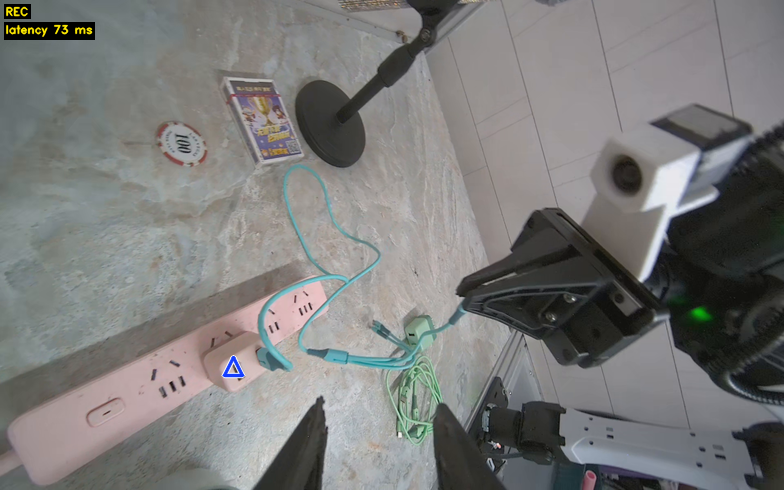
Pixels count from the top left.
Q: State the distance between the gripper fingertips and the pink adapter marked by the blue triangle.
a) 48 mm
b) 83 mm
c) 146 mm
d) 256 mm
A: c) 146 mm
